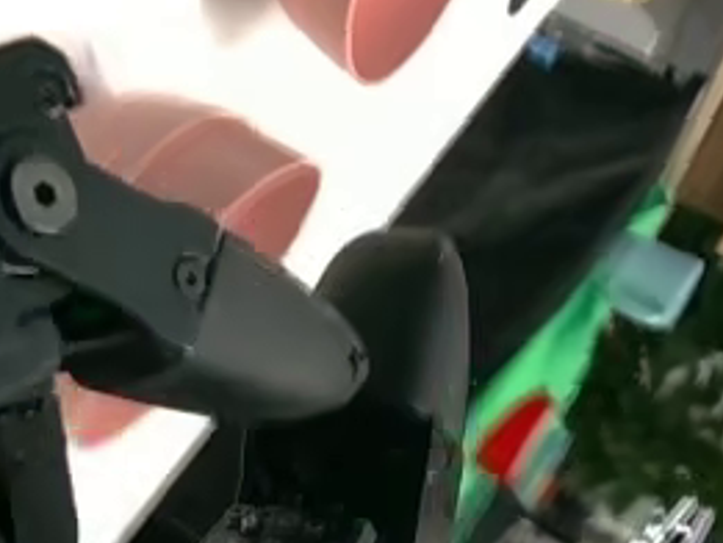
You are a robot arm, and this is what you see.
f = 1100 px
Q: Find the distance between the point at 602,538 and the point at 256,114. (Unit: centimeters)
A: Straight line: 402.9 cm.
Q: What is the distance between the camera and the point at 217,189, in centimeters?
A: Somewhere near 33.5 cm.
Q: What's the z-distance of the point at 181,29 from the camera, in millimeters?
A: Maybe 421 mm.
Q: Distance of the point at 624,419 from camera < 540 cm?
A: Yes.
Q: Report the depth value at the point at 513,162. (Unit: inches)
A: I'd say 39.1 in.
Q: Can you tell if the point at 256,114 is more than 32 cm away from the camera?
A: Yes.
